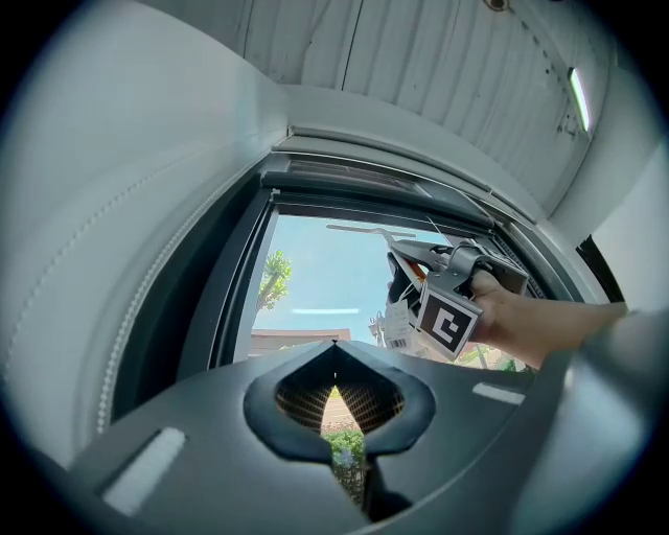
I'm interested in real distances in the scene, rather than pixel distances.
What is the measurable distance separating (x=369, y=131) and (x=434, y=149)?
0.50 metres

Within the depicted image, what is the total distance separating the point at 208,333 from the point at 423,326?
20.4 cm

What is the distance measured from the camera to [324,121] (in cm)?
72.1

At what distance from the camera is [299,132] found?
0.71 m

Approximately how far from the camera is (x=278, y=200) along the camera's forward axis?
0.30 m

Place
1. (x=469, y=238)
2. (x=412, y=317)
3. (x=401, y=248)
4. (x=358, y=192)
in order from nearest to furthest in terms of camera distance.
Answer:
1. (x=412, y=317)
2. (x=401, y=248)
3. (x=358, y=192)
4. (x=469, y=238)

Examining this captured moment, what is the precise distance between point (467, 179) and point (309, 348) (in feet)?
5.19

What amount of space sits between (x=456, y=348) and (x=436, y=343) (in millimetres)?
21

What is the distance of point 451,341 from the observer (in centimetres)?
12.2

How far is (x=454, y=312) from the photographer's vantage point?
0.12 metres

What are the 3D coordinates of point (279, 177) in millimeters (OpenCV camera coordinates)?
(-120, -186, 304)

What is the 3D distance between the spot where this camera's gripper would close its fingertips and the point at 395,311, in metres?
0.09

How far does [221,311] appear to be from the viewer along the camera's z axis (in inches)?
4.92

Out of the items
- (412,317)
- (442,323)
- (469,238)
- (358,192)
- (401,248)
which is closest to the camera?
(442,323)

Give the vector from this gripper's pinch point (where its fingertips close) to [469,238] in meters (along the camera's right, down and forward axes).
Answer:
(0.524, -0.151, 0.402)

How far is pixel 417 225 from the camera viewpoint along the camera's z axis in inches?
14.59

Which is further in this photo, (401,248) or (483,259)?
(401,248)

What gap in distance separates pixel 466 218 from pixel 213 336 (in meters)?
0.65

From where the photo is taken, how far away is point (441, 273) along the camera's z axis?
150mm

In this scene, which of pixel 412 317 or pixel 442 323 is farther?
pixel 412 317

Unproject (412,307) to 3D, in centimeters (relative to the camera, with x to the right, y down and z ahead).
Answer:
(9.5, 5.5, 18.0)

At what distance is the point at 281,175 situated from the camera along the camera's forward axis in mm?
307

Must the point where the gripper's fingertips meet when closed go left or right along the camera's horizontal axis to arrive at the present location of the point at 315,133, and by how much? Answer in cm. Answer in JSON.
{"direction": "left", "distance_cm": 12.1}

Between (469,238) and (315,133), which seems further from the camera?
(315,133)

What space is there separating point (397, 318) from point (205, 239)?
0.24 m

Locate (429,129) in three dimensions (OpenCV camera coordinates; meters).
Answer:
(0.665, -0.959, 0.821)
